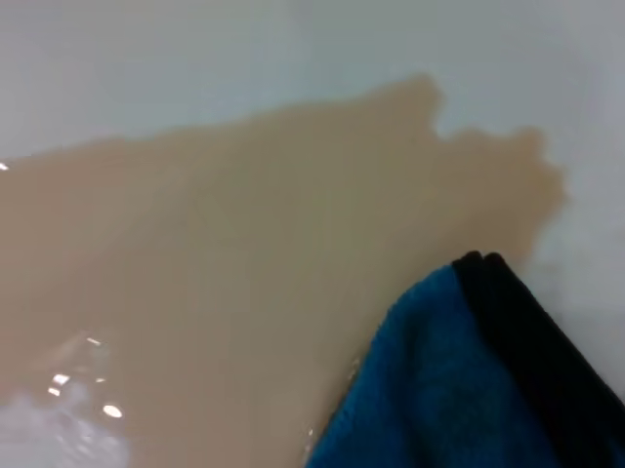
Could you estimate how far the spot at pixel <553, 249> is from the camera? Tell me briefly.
Depth: 20.5 cm.

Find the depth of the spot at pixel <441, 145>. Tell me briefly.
It's about 21.1 cm away.

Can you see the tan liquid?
Yep.

